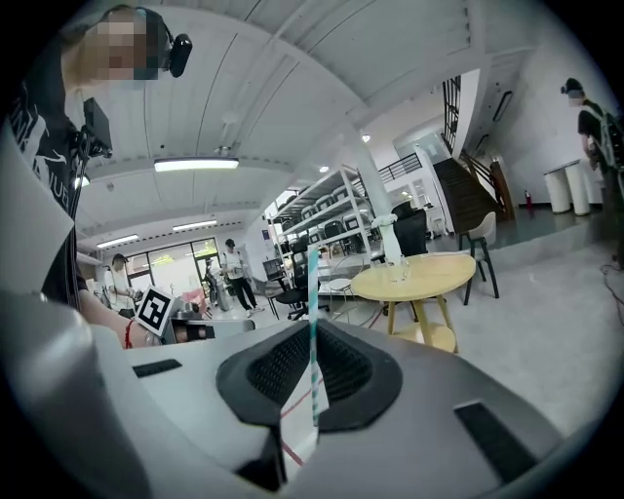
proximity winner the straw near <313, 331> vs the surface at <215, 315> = the straw near <313, 331>
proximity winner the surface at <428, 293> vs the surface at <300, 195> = the surface at <428, 293>
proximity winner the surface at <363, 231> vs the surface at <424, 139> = the surface at <363, 231>
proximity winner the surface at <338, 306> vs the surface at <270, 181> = the surface at <338, 306>
